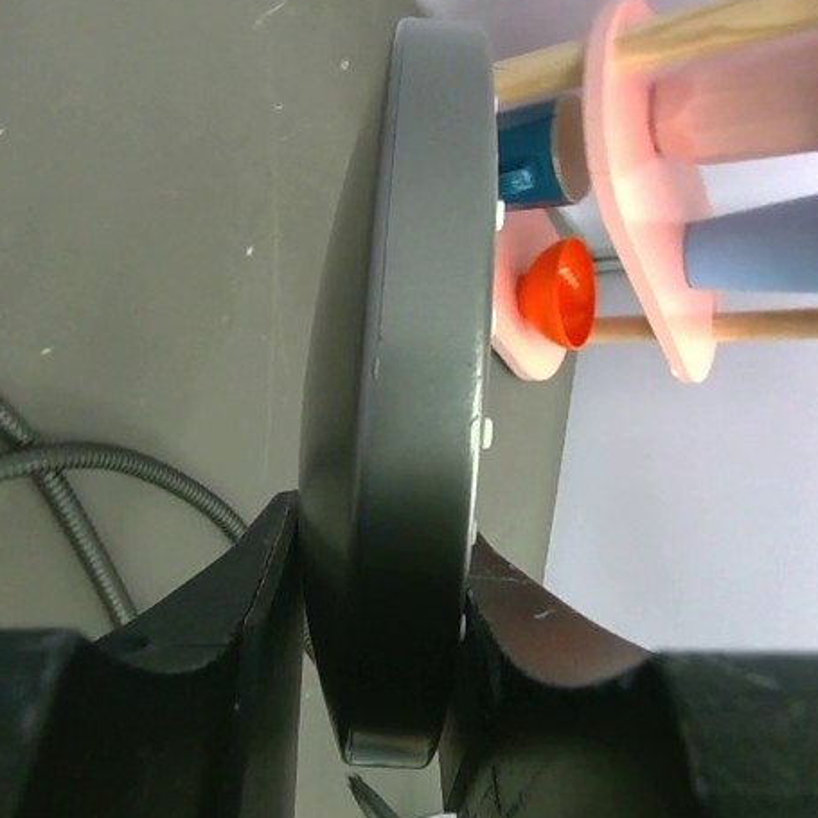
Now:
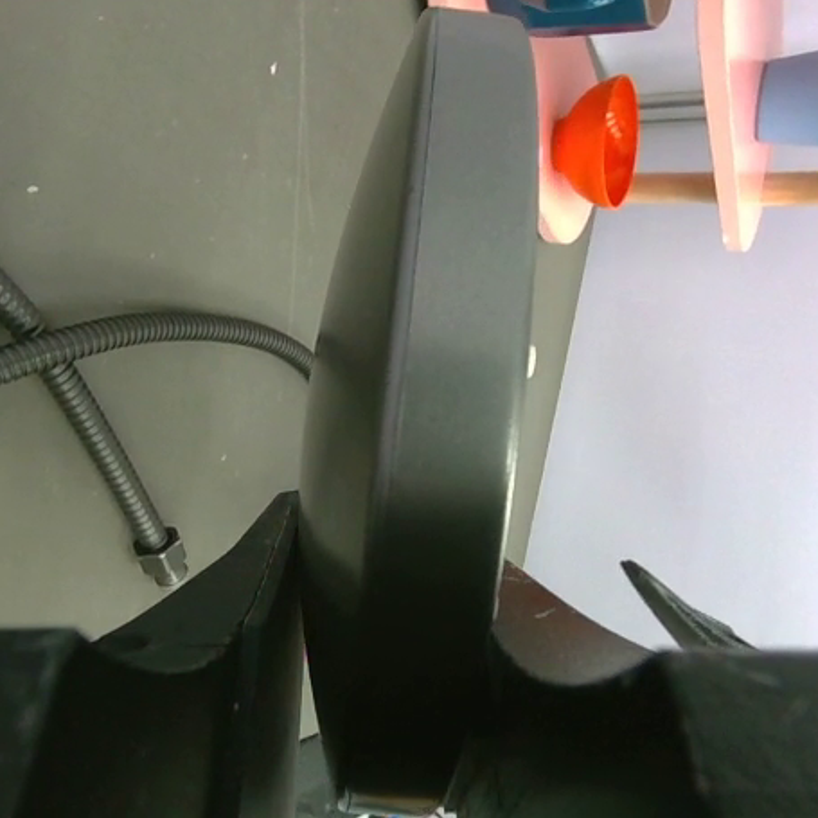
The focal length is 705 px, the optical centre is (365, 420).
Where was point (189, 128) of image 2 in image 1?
[176, 300]
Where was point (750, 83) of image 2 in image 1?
[675, 241]
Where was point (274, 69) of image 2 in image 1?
[250, 251]
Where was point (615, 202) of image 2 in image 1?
[577, 341]
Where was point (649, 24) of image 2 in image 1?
[570, 201]
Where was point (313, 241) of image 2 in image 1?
[287, 384]
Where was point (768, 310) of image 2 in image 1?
[744, 435]
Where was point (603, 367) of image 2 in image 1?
[594, 493]
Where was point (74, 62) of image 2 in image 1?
[84, 257]
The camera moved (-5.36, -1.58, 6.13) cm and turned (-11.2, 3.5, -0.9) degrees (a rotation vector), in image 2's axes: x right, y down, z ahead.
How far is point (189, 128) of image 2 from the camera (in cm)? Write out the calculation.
In image 1: (176, 300)
Lens distortion: small
Corrected for the turn = (176, 300) rotated by (11.2, -3.5, 0.9) degrees = (120, 144)
Parallax in x = 120 − 189 = -69 px
Pixels from centre = 120 − 365 = -245 px
Depth = (focal length × move right − pixels from centre × move ahead) ÷ parallax = (705 × (-5.36) − (-245) × 6.13) ÷ (-69) = (-3778.8 − (-1501.85)) ÷ (-69) = -2276.95 ÷ (-69) = 33.0 cm
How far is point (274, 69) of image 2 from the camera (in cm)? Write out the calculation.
In image 1: (250, 251)
Lens distortion: small
Corrected for the turn = (250, 251) rotated by (11.2, -3.5, 0.9) degrees = (199, 90)
Parallax in x = 199 − 274 = -75 px
Pixels from centre = 199 − 365 = -166 px
Depth = (focal length × move right − pixels from centre × move ahead) ÷ parallax = (705 × (-5.36) − (-166) × 6.13) ÷ (-75) = (-3778.8 − (-1017.58)) ÷ (-75) = -2761.22 ÷ (-75) = 36.8 cm
